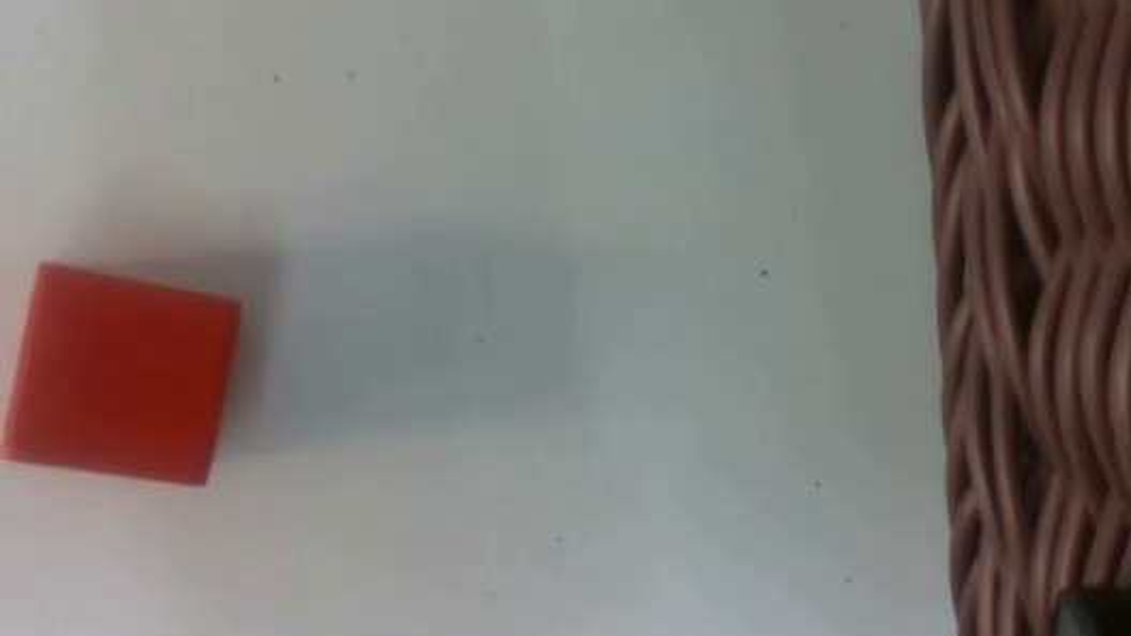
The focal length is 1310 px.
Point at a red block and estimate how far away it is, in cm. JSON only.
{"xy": [121, 371], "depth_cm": 20.2}
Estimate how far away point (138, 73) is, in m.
0.230
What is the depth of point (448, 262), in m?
0.254
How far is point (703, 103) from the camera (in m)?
0.281
